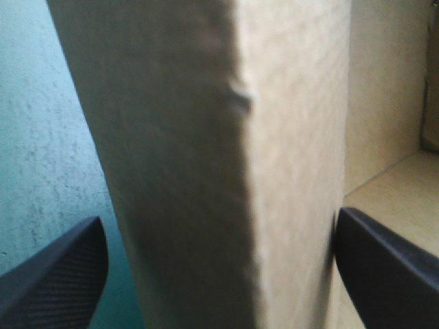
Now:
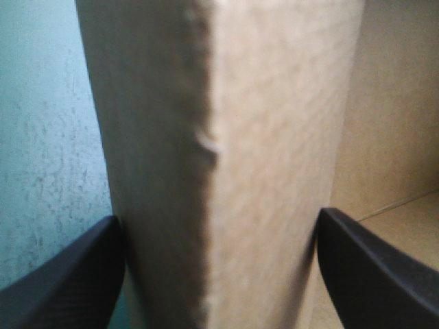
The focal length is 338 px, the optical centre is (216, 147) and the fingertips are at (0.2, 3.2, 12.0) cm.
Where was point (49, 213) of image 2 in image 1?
[45, 184]
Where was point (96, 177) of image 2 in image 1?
[86, 147]
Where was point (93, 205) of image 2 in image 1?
[87, 174]
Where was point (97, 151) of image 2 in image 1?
[83, 122]
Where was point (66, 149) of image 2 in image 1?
[53, 123]
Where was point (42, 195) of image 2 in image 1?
[36, 168]
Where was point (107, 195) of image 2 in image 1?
[99, 163]
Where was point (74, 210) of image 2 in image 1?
[69, 179]
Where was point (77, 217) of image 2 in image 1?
[73, 186]
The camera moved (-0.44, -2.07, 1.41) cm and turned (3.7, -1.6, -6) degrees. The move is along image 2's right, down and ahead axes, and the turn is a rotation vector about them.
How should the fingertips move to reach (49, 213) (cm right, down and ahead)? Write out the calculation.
Same point in image 1: (45, 184)
Lens distortion: small
Without the rotation = (45, 184) rotated by (-3.7, 1.6, 6) degrees = (51, 188)
Shift in y = 188 − 213 = -25 px
Pixels from centre = 188 − 147 = 41 px
Depth = (focal length × move down − pixels from centre × move ahead) / shift = (338 × (-2.07) − 41 × 1.41) / (-25) = (-699.66 − 57.81) / (-25) = -757.47 / (-25) = 30.3 cm
Right of the camera ≈ -14.8 cm
Down from the camera ≈ 5.8 cm
Offset = (right, down, depth) − fingertips = (-14.8, 5.8, 30.3) − (0.2, 3.2, 12.0) = (-15.0, 2.6, 18.3) cm
Is that point where the fingertips would close? no
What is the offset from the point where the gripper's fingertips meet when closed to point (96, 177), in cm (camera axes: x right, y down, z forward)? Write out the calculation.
Same point in image 1: (86, 147)
Lens distortion: small
Without the rotation = (86, 147) rotated by (-3.7, 1.6, 6) degrees = (96, 156)
Shift in y = 156 − 177 = -21 px
Pixels from centre = 156 − 147 = 9 px
Depth = (focal length × move down − pixels from centre × move ahead) / shift = (338 × (-2.07) − 9 × 1.41) / (-21) = (-699.66 − 12.69) / (-21) = -712.35 / (-21) = 33.9 cm
Right of the camera = (x − centre x) × depth / focal length = (96 − 216) × 33.9 / 338 = -12.0 cm
Down from the camera = (y − centre y) × depth / focal length = (177 − 147) × 33.9 / 338 = 3.0 cm
Offset = (right, down, depth) − fingertips = (-12.0, 3.0, 33.9) − (0.2, 3.2, 12.0) = (-12.2, -0.2, 21.9) cm
Is that point where the fingertips would close? no
